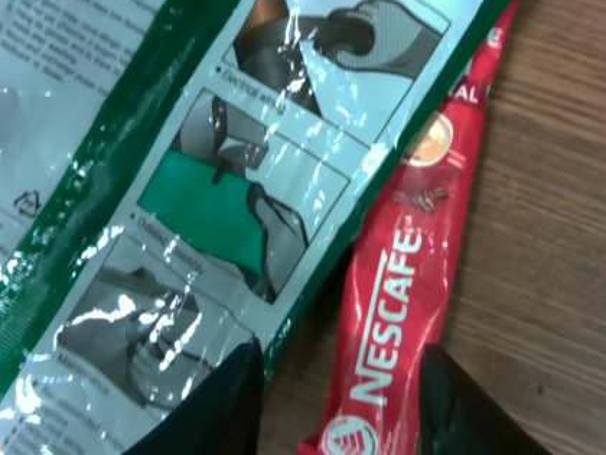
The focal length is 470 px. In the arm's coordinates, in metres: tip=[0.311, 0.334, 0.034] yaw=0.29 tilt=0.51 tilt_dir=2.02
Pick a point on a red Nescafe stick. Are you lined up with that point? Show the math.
Red Nescafe stick: at (381, 325)
Going straight down, the gripper lands at: (349, 333)
Offset right in the picture ~ 0.008 m
Offset up in the picture ~ 0.002 m
Picture right, in the arm's axes = (cos(yaw), sin(yaw)) = (cos(0.29), sin(0.29)) = (0.958, 0.286)
Picture up, in the arm's axes = (-sin(yaw), cos(yaw)) = (-0.286, 0.958)
Move = offset right * picture right + offset up * picture up = 0.008 * (0.958, 0.286) + 0.002 * (-0.286, 0.958) = (0.007, 0.004) m
New position = tip + move = (0.311, 0.334) + (0.007, 0.004) = (0.318, 0.338) m
Distance to move = sqrt(0.007**2 + 0.004**2) = 0.008 m
Lined up (within 0.02 m)? 0.008 < 0.02, so yes
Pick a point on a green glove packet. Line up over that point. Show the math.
Green glove packet: at (172, 152)
Going straight down, the gripper lands at: (349, 333)
Offset right in the picture ~ -0.050 m
Offset up in the picture ~ 0.048 m
Picture right, in the arm's axes = (cos(yaw), sin(yaw)) = (cos(0.29), sin(0.29)) = (0.958, 0.286)
Picture up, in the arm's axes = (-sin(yaw), cos(yaw)) = (-0.286, 0.958)
Move = offset right * picture right + offset up * picture up = -0.050 * (0.958, 0.286) + 0.048 * (-0.286, 0.958) = (-0.062, 0.032) m
New position = tip + move = (0.311, 0.334) + (-0.062, 0.032) = (0.249, 0.366) m
Distance to move = sqrt((-0.062)**2 + 0.032**2) = 0.070 m
Lined up to begin with (within 0.02 m)? 0.070 >= 0.02, so no
